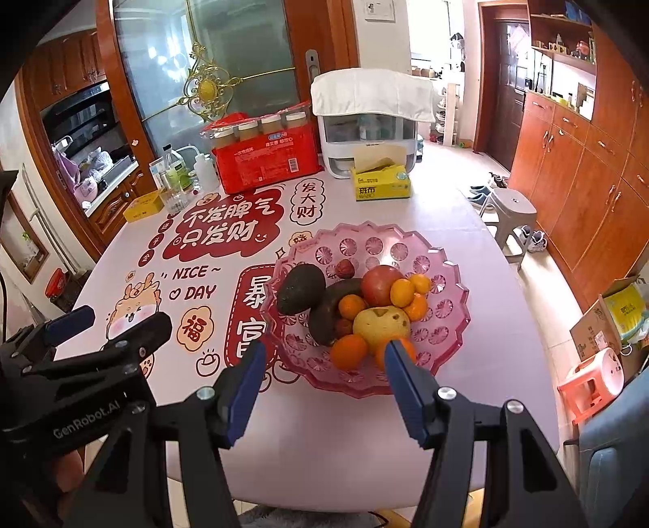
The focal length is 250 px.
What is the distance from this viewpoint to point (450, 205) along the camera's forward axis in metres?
0.525

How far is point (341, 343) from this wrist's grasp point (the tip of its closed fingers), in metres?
0.154

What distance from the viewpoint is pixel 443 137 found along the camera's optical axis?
2.508 metres

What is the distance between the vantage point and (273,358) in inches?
13.44

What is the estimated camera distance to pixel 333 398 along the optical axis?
296 millimetres

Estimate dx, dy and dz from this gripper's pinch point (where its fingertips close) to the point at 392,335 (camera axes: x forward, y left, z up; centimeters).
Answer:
(14.8, -7.7, -2.9)

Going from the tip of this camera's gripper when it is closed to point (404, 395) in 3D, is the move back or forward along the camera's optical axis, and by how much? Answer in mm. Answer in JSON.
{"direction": "back", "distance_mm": 45}

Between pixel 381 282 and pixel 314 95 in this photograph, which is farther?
pixel 314 95

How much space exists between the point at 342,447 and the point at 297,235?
1.310 ft

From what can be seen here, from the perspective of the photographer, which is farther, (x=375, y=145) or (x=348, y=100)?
(x=375, y=145)

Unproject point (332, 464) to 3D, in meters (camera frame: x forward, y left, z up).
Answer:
(0.239, -0.009, -0.223)

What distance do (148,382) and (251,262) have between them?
1.002ft

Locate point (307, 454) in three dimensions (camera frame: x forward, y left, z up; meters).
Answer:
(0.251, 0.022, -0.214)

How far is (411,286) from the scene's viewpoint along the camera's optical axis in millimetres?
309

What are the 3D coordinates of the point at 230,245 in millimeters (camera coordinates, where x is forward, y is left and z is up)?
(516, 210, 74)

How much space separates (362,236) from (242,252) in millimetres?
253

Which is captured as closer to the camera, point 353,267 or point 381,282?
point 381,282

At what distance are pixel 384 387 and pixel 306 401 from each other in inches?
4.61

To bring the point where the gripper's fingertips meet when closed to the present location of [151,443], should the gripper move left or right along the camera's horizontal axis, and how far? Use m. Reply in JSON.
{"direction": "left", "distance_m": 0.057}

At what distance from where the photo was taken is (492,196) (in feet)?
3.674

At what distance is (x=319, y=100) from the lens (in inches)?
17.94

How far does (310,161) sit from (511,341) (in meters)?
0.651

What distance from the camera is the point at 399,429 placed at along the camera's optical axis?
10.15 inches

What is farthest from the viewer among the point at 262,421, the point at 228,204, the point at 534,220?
the point at 534,220

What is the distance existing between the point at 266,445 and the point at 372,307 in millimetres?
238

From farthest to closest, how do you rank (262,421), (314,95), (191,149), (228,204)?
(191,149), (228,204), (314,95), (262,421)

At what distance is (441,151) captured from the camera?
2.412m
